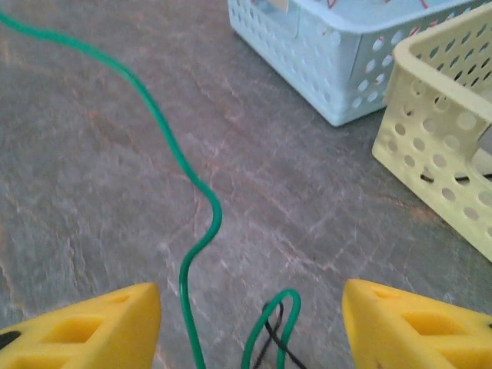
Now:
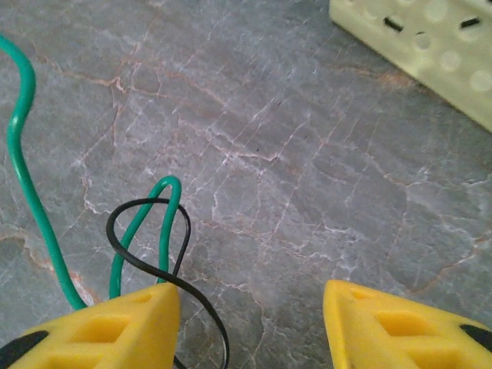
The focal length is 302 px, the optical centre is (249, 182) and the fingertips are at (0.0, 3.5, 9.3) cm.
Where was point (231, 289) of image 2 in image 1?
out of view
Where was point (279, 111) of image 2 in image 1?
[331, 227]
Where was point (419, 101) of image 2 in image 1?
[443, 235]
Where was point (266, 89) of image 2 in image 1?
[320, 206]
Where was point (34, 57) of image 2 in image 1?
[130, 146]
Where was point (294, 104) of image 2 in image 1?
[343, 222]
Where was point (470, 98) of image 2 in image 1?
[484, 242]
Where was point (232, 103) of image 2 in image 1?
[293, 214]
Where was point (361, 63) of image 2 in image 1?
[397, 196]
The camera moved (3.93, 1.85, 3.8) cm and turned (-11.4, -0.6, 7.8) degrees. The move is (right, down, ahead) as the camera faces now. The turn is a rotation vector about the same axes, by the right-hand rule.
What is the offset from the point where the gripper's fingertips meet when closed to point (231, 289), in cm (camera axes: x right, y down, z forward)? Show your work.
In image 1: out of view, so can't triangulate
Depth by eye ~ 11.7 cm
Right of the camera = (x - centre x) * depth / focal length = (231 - 249) * 11.7 / 302 = -0.7 cm
Down from the camera = (y - centre y) * depth / focal length = (289 - 182) * 11.7 / 302 = 4.1 cm
From the fingertips = (right, down, depth) - fingertips = (-0.7, 4.1, 11.7) - (0.0, 3.5, 9.3) = (-0.7, 0.6, 2.4) cm
Between the fingers? no
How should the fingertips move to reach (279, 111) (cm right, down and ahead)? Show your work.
In image 1: (331, 227)
Lens distortion: small
Without the rotation = (331, 227) rotated by (11.4, 0.6, -7.8) degrees = (335, 155)
Shift in x = 335 - 279 = 56 px
Pixels from centre = 335 - 249 = 86 px
Depth = (focal length * move right - pixels from centre * move ahead) / shift = (302 * 3.93 - 86 * 3.8) / 56 = (1186.86 - 326.8) / 56 = 860.06 / 56 = 15.4 cm
Right of the camera = (x - centre x) * depth / focal length = (279 - 249) * 15.4 / 302 = 1.5 cm
Down from the camera = (y - centre y) * depth / focal length = (111 - 182) * 15.4 / 302 = -3.6 cm
From the fingertips = (right, down, depth) - fingertips = (1.5, -3.6, 15.4) - (0.0, 3.5, 9.3) = (1.5, -7.1, 6.1) cm
Between the fingers? no
